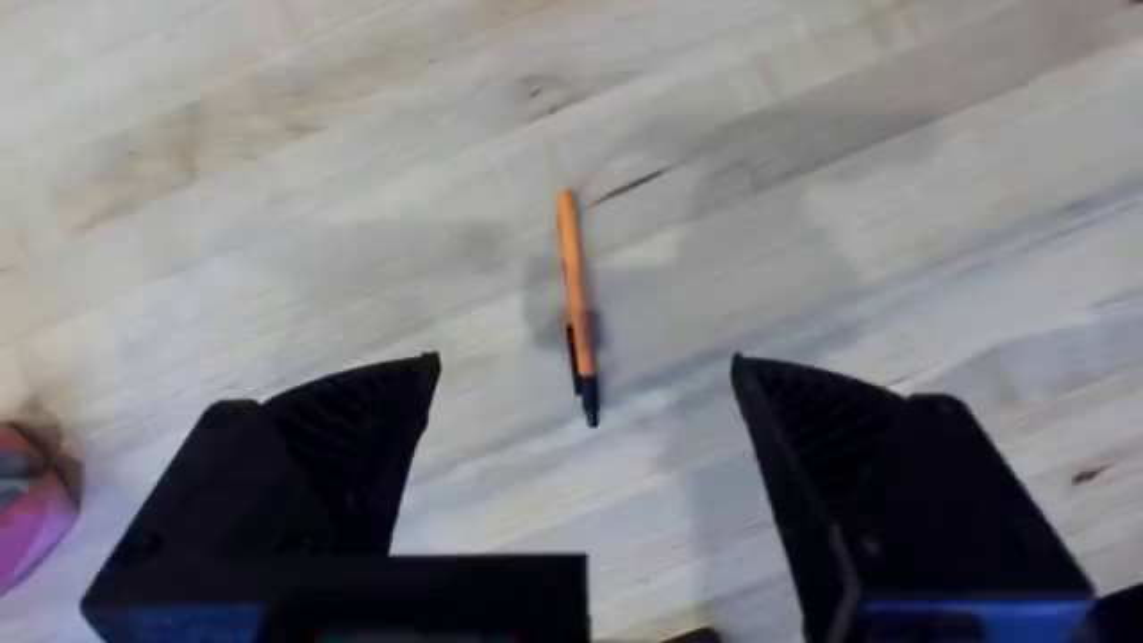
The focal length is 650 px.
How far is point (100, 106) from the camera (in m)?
0.400
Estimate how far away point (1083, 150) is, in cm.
38.8
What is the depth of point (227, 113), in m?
0.398
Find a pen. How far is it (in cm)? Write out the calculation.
Location: (581, 350)
Opposite edges: (562, 190), (590, 426)
Apparent size = √((590 − 562)² + (426 − 190)²) = 238 px
Physical size ≈ 14.4 cm
Distance = focal length × physical size ÷ apparent size = 650 × 14.4 ÷ 238 = 39.3 cm
